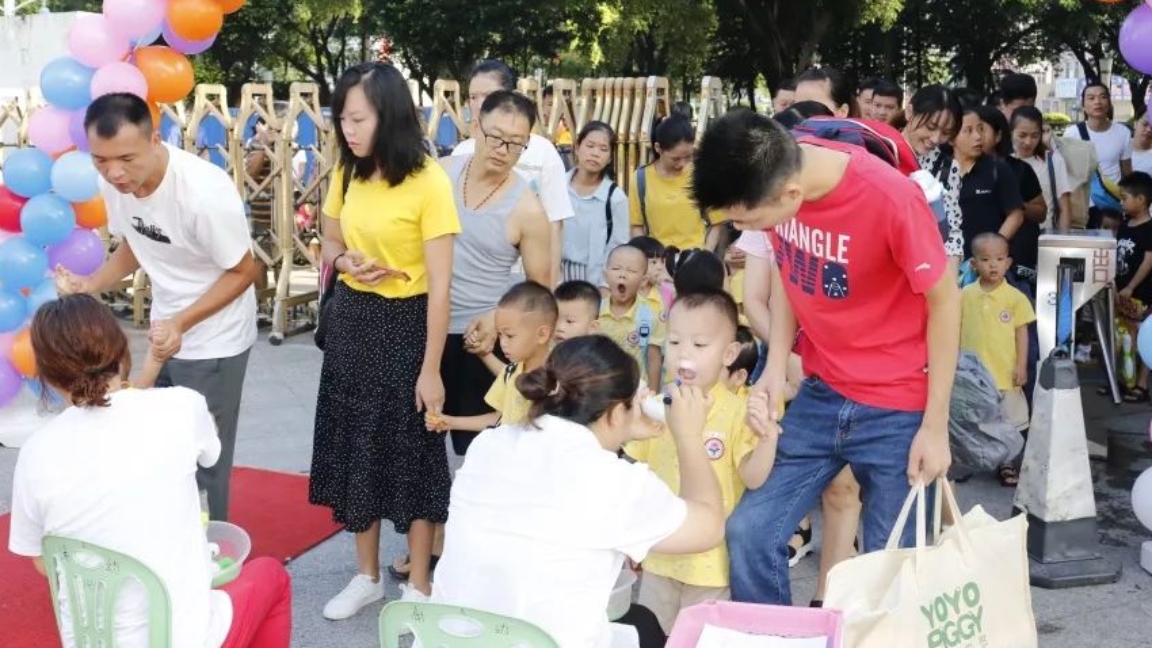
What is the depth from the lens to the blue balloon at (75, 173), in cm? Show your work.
Edges: (75, 150), (75, 203)
True span across the line of sight ≈ 23.3 cm
Span in pixels = 203 − 150 = 53 px
Focal length ≈ 1140 px
Depth = focal length × true span / span in pixels = 1140 × 23.3 / 53 = 501.2 cm
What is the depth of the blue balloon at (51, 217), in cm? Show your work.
Edges: (20, 220), (75, 220)
True span across the line of sight ≈ 24.8 cm
Span in pixels = 75 − 20 = 55 px
Depth = focal length × true span / span in pixels = 1140 × 24.8 / 55 = 514.0 cm
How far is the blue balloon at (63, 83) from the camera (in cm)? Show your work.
Edges: (66, 55), (66, 110)
True span across the line of sight ≈ 23.9 cm
Span in pixels = 110 − 55 = 55 px
Depth = focal length × true span / span in pixels = 1140 × 23.9 / 55 = 495.4 cm
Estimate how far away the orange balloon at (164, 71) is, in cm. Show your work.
Edges: (136, 66), (193, 67)
True span across the line of sight ≈ 25.0 cm
Span in pixels = √((193 − 136)² + (67 − 66)²) = 57 px
Depth = focal length × true span / span in pixels = 1140 × 25.0 / 57 = 500.0 cm
